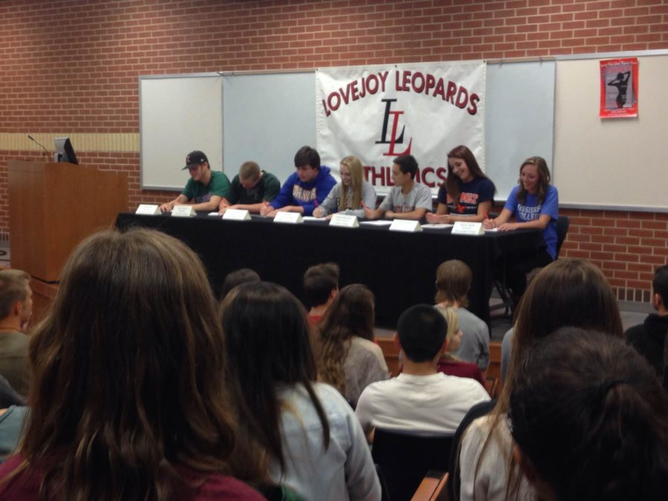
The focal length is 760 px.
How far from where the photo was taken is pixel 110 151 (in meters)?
8.56

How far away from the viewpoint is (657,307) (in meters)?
2.76

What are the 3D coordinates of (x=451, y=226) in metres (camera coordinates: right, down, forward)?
(0.79, -0.16, 5.12)

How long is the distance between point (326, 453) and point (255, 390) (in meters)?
0.19

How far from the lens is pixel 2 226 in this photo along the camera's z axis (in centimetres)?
948

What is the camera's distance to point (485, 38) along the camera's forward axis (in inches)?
258

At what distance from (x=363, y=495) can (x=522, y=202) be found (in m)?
4.03

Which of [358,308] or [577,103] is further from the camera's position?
[577,103]

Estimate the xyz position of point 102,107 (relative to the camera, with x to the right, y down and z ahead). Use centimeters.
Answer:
(-261, -161, 856)

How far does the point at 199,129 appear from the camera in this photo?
7.92 metres

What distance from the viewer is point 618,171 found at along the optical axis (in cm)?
599

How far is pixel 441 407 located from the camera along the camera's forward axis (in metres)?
2.19

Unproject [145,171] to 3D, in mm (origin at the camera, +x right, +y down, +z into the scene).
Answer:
(-2073, -863, 8336)

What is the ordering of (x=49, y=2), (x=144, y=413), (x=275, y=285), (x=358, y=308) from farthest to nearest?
(x=49, y=2) → (x=358, y=308) → (x=275, y=285) → (x=144, y=413)

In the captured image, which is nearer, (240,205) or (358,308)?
(358,308)

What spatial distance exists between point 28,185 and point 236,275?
3.62m

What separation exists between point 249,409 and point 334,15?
6.30m

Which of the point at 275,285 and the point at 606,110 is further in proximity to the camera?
the point at 606,110

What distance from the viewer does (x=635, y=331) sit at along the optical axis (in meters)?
2.67

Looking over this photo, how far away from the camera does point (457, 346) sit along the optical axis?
3.01 metres

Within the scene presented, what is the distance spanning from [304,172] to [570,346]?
5.27 metres

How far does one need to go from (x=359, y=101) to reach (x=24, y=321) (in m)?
4.82

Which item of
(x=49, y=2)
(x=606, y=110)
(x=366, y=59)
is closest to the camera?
(x=606, y=110)
